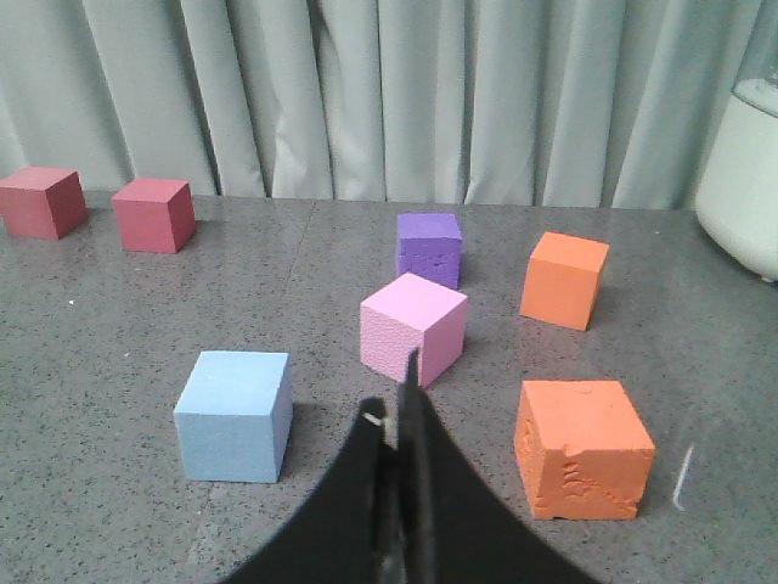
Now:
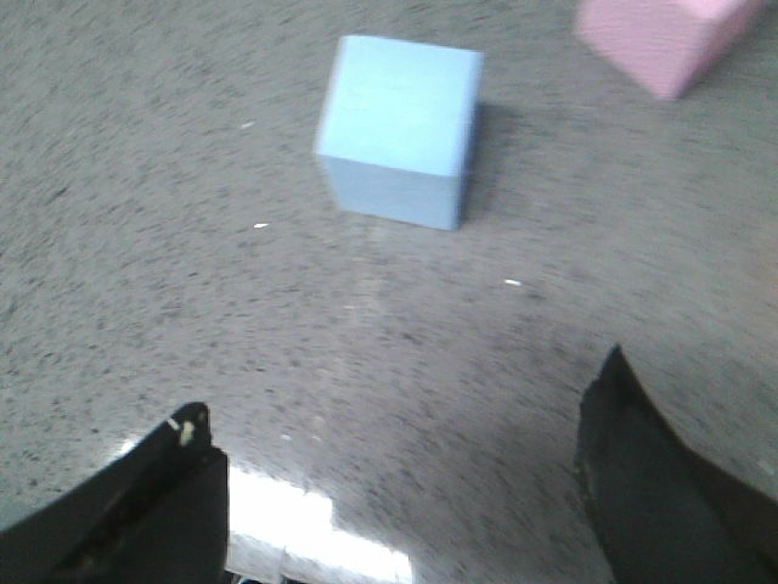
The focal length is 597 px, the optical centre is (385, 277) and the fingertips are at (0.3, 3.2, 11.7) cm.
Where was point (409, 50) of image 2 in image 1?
[243, 355]
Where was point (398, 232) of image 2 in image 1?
[233, 490]
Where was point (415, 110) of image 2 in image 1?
[246, 384]
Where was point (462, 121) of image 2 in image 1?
[277, 386]
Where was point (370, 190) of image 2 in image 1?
[211, 445]
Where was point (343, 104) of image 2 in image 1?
[197, 384]
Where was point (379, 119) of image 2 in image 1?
[221, 390]
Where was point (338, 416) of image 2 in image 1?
out of view
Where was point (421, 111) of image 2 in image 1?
[250, 384]
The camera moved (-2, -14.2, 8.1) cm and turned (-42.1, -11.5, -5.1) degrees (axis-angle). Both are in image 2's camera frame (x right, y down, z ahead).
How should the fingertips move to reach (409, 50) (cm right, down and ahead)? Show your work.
In image 1: (243, 355)
Lens distortion: small
Without the rotation = (243, 355) rotated by (42.1, 11.5, 5.1) degrees = (370, -143)
Disparity in y = -143 - 50 = -193 px
Pixels from centre = -143 - 277 = -420 px
Depth = (focal length × move down - pixels from centre × move ahead) / disparity = (597 × (-14.2) - (-420) × 8.1) / (-193) = (-8477.4 - (-3402)) / (-193) = -5075.4 / (-193) = 26.3 cm
Right of the camera = (x - centre x) × depth / focal length = (409 - 385) × 26.3 / 597 = 1.1 cm
Down from the camera = (y - centre y) × depth / focal length = (50 - 277) × 26.3 / 597 = -10.0 cm
From the fingertips = (right, down, depth) - fingertips = (1.1, -10.0, 26.3) - (0.3, 3.2, 11.7) = (0.8, -13.2, 14.6) cm
Would the fingertips close on that exact spot? no
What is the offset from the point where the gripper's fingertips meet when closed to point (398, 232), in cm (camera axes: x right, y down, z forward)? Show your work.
In image 1: (233, 490)
Lens distortion: small
Without the rotation = (233, 490) rotated by (42.1, 11.5, 5.1) degrees = (361, 20)
Disparity in y = 20 - 232 = -212 px
Pixels from centre = 20 - 277 = -257 px
Depth = (focal length × move down - pixels from centre × move ahead) / disparity = (597 × (-14.2) - (-257) × 8.1) / (-212) = (-8477.4 - (-2081.7)) / (-212) = -6395.7 / (-212) = 30.2 cm
Right of the camera = (x - centre x) × depth / focal length = (398 - 385) × 30.2 / 597 = 0.7 cm
Down from the camera = (y - centre y) × depth / focal length = (232 - 277) × 30.2 / 597 = -2.3 cm
From the fingertips = (right, down, depth) - fingertips = (0.7, -2.3, 30.2) - (0.3, 3.2, 11.7) = (0.4, -5.5, 18.5) cm
Would the fingertips close on that exact spot? no
